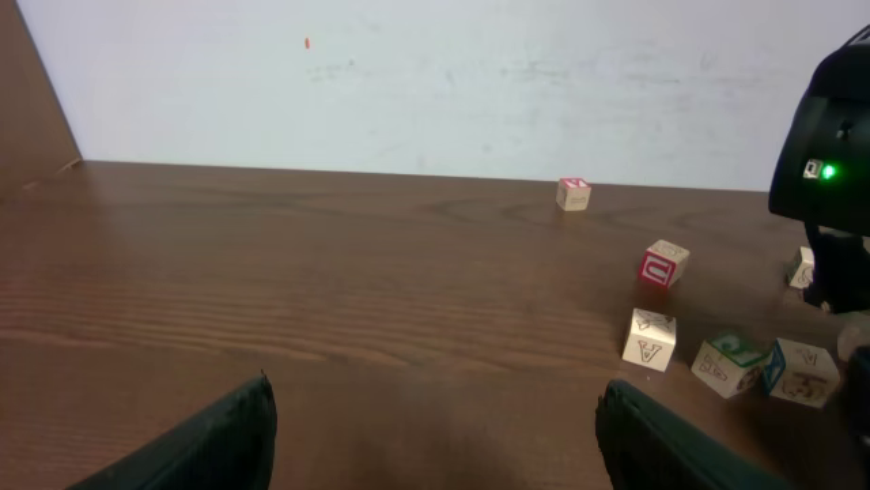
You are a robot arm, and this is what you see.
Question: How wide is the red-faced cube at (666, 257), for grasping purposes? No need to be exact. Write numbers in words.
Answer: three centimetres

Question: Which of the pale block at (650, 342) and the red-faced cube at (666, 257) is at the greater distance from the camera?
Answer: the red-faced cube

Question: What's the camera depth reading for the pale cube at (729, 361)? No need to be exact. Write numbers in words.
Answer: twenty-nine centimetres

